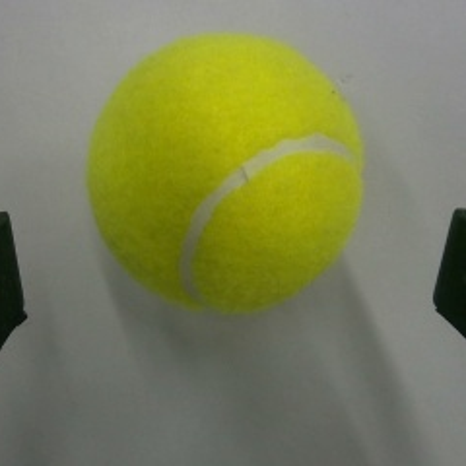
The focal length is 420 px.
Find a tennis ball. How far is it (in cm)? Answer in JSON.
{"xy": [228, 148], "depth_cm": 7.6}
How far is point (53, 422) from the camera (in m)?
0.129
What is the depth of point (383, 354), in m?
0.130
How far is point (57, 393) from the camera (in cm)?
13.1
